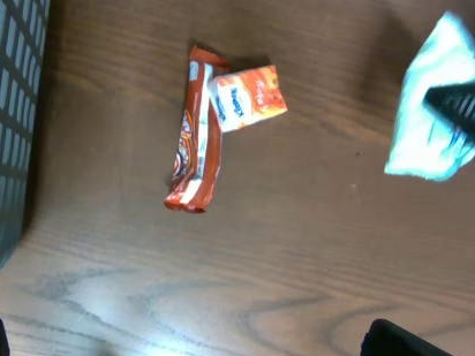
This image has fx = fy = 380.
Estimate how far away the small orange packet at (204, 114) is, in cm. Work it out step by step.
True span ≈ 16.8 cm
Edges: (187, 211), (215, 54)
Apparent span = √((215 - 187)² + (211 - 54)²) = 159 px
Depth = focal length · true span / apparent span = 380 · 16.8 / 159 = 40.2 cm
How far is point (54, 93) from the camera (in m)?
0.40
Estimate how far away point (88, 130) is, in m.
0.40
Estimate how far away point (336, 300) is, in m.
0.42
